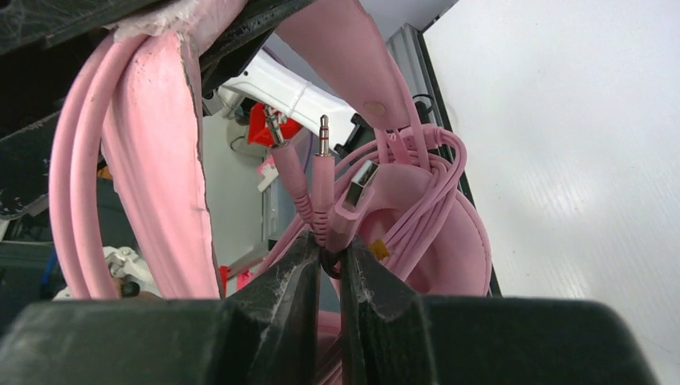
(1) the depth at pixel <281, 310> in mm?
Solution: 62 mm
(2) Nearer to camera: pixel <625, 187>, or pixel <465, 79>?
Solution: pixel <625, 187>
(3) I'm wondering how far pixel <390, 287> is from pixel <520, 126>. (in mm)
Solution: 428 mm
(4) How far back from the lens is pixel <298, 322> in mm?
Solution: 72 mm
(5) How much distance separates the camera from pixel <673, 212> in mm?
Solution: 302 mm
